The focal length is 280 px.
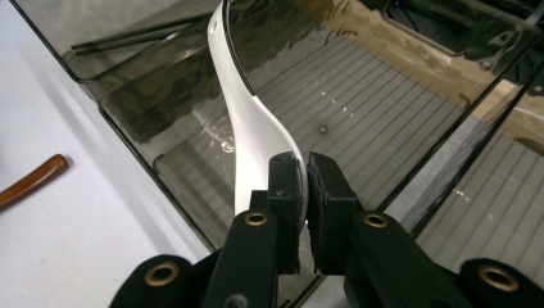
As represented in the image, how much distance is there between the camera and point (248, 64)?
0.878 feet

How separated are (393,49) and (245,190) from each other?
220 mm

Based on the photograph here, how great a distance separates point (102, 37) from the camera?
301 mm

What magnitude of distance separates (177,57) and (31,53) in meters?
0.215

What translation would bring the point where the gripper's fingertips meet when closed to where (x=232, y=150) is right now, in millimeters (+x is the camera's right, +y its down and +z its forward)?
(-41, -12, 118)

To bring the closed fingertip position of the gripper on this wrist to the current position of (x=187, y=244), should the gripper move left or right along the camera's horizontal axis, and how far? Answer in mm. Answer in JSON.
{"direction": "left", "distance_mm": 67}

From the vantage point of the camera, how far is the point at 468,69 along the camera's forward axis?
24.0 centimetres

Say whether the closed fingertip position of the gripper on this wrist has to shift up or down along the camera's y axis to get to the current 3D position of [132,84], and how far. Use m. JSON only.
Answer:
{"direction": "up", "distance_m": 0.056}

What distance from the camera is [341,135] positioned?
23.7cm

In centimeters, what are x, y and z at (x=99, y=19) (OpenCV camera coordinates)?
(-18.0, -14.2, 28.9)

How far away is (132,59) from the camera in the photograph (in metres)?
0.180

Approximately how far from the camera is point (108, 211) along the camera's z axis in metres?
0.207

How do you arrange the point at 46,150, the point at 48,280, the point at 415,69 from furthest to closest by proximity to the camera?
the point at 415,69 > the point at 46,150 > the point at 48,280

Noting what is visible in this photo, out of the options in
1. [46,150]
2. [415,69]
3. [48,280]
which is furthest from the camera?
[415,69]

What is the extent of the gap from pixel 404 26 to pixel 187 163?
0.770ft

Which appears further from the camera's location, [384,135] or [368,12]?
[368,12]

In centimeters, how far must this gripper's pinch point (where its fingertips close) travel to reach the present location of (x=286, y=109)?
14.8

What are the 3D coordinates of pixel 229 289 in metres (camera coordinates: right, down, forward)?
(-0.008, 0.024, 0.050)

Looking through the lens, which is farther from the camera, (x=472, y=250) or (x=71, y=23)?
(x=71, y=23)

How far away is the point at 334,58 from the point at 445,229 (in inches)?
7.34

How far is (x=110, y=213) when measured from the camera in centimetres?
20.5

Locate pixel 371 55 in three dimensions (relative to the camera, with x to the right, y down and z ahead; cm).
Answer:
(10.4, -10.3, 28.7)

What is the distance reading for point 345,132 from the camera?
238mm

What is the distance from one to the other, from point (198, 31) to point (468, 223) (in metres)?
0.239

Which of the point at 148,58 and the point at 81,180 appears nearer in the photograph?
the point at 148,58

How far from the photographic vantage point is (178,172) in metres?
0.221

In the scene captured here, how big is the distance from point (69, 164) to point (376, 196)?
0.246 metres
